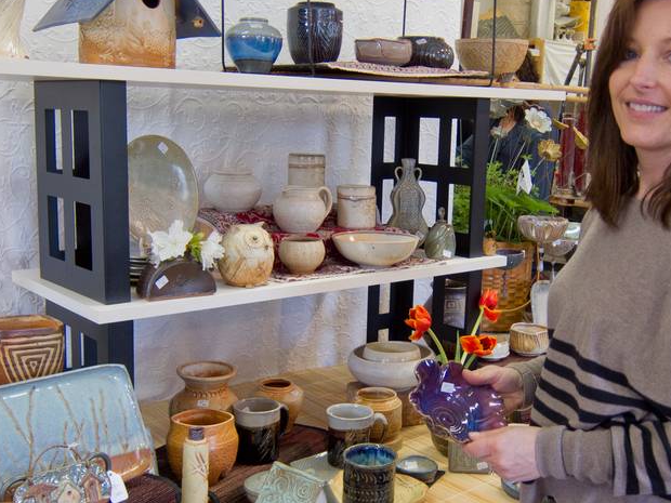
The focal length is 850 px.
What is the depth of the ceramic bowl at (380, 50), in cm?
183.5
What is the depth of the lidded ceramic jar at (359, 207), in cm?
196.9
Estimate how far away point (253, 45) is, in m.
1.630
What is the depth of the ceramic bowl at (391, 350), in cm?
198.1
